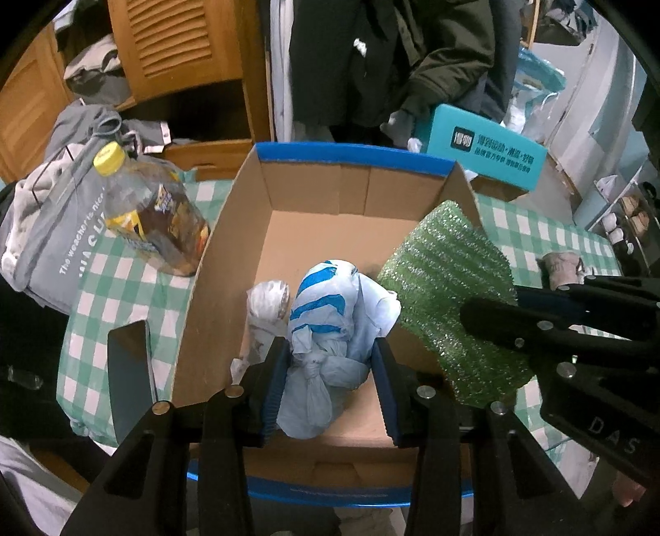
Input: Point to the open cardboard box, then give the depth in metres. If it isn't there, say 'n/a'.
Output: 355,194, 0.30 m
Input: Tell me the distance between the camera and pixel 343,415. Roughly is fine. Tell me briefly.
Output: Depth: 0.22 m.
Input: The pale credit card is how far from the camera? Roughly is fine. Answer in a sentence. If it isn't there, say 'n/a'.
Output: n/a
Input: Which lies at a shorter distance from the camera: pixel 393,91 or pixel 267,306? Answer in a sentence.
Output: That would be pixel 267,306.
